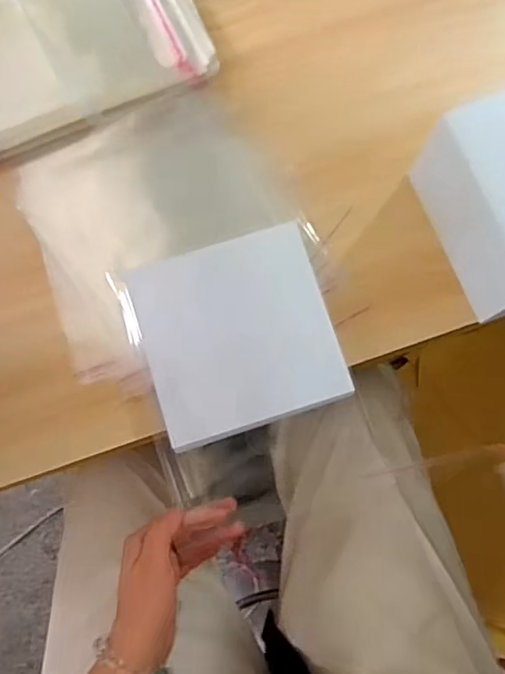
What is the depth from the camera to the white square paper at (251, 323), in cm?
45.7
